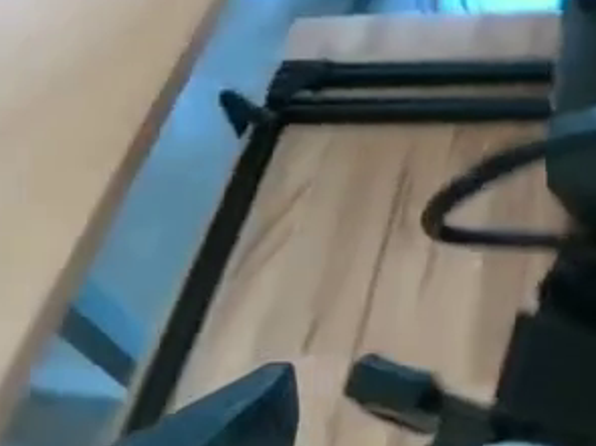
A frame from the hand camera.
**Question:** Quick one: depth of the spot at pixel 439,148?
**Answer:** 63.2 cm.

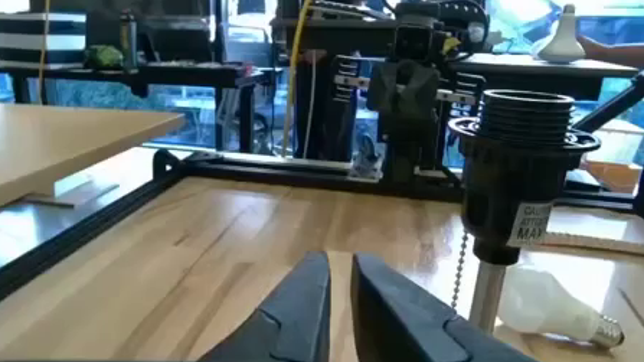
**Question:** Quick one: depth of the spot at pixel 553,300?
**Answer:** 42.5 cm.

